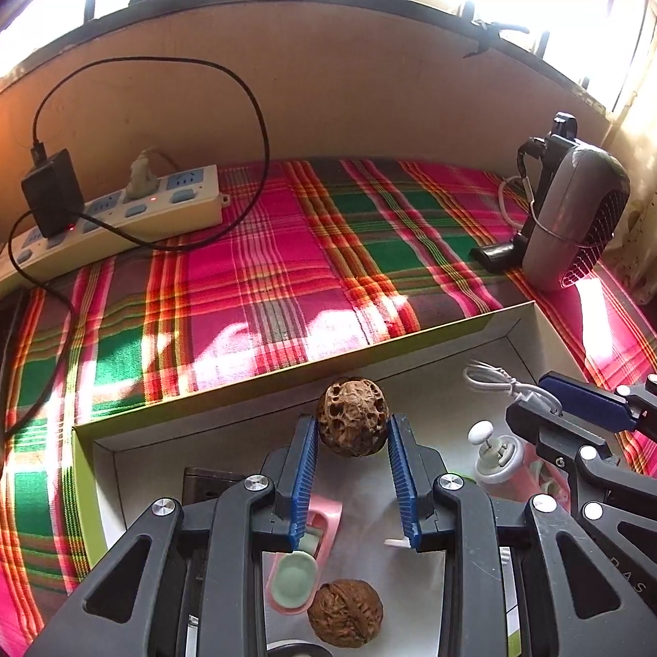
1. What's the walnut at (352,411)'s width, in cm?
around 2.7 centimetres
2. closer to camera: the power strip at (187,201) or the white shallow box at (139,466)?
the white shallow box
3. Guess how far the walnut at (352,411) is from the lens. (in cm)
around 10.9 centimetres
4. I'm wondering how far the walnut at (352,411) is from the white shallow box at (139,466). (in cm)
around 10.3 centimetres
